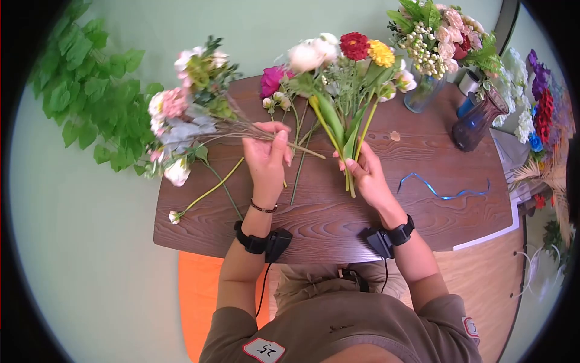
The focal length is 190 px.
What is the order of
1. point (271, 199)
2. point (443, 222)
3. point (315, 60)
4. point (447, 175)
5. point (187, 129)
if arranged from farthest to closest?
point (447, 175) → point (443, 222) → point (271, 199) → point (187, 129) → point (315, 60)

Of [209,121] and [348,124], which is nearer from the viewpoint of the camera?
[209,121]

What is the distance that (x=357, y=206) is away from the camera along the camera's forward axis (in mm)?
386

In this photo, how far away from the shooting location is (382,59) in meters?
0.179

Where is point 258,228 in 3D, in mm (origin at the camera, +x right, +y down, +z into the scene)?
(-64, 79, 302)

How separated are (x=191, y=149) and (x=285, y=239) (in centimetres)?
22.5

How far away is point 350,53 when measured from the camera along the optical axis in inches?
6.97

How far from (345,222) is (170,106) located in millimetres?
376

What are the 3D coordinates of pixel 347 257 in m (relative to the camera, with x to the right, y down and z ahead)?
(0.106, 0.161, 0.360)

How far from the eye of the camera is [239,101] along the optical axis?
2.100ft

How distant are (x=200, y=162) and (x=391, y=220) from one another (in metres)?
0.502

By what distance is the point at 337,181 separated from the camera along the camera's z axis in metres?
0.418

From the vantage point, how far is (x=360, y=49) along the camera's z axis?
16.9 centimetres

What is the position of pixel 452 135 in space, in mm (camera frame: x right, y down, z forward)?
(478, -139, 410)

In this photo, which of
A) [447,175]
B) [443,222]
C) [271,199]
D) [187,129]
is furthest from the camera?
[447,175]

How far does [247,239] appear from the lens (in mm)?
310

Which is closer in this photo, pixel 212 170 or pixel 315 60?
pixel 315 60

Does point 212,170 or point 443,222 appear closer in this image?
point 443,222

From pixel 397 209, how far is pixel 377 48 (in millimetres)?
256

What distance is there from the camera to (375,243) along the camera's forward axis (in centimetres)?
31.9

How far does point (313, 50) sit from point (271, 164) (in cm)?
16.5

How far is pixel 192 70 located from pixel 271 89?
13.17 inches

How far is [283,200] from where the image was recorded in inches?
16.37
